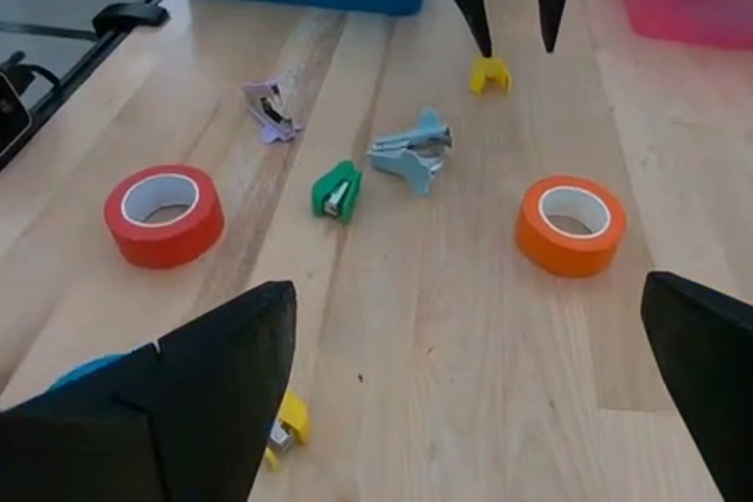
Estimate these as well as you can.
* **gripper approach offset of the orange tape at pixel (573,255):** 7.1 inches
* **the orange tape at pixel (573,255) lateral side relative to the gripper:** right
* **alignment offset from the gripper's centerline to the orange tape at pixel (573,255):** 3.0 inches to the right / 3.1 inches down
